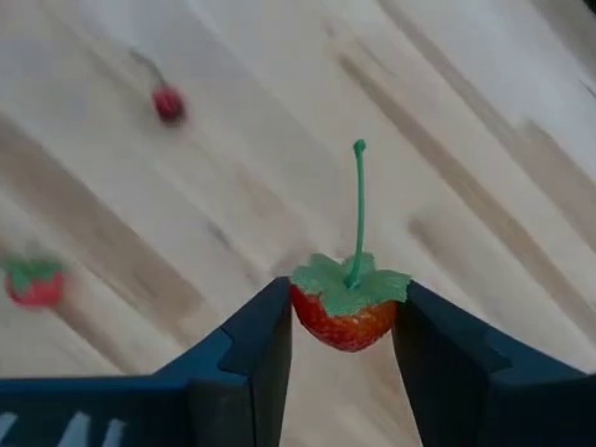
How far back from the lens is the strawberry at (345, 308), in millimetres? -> 92 millimetres
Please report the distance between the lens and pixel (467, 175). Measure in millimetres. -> 273 millimetres
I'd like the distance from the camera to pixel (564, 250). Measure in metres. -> 0.288 metres
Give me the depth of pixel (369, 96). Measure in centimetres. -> 25.9 centimetres
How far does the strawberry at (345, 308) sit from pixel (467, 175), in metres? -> 0.216 metres
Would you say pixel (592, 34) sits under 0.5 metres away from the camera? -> yes
